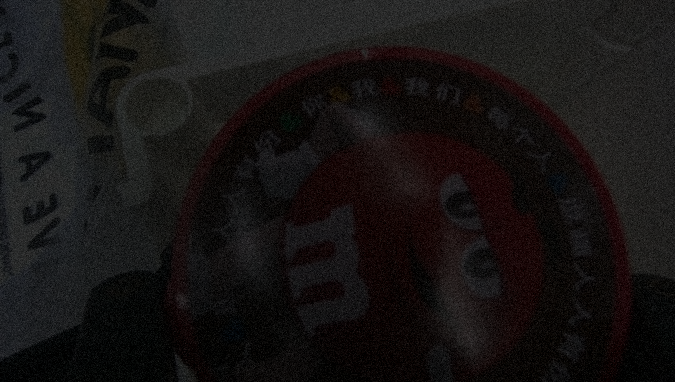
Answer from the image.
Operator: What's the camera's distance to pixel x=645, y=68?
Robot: 136 millimeters.
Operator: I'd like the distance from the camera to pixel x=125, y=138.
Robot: 86 millimeters.
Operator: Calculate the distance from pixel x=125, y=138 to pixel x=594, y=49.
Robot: 175 millimeters.
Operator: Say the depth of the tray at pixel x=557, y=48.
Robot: 144 millimeters.
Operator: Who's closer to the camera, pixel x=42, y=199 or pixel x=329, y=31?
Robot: Pixel x=42, y=199.
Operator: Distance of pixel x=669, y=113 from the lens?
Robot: 133 millimeters.
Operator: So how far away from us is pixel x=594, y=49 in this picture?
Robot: 142 millimeters.
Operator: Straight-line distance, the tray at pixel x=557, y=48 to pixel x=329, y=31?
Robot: 114 millimeters.
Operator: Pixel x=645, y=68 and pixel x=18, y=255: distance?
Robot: 271 millimeters.
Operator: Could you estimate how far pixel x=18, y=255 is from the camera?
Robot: 149 millimeters.
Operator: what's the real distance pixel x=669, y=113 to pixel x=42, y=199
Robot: 265 millimeters.
